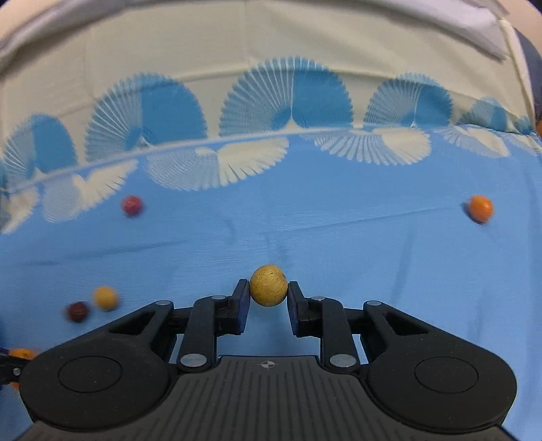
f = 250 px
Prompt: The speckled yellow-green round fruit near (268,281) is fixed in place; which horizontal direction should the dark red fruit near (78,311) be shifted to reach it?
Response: Right.

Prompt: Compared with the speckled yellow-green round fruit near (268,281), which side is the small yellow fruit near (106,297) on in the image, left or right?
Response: Left.

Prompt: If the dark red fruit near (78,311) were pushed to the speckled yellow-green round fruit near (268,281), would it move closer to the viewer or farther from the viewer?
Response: Closer.

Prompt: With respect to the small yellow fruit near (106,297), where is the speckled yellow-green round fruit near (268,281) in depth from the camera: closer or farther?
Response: Closer.

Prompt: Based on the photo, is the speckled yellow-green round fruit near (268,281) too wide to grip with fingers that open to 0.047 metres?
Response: No.

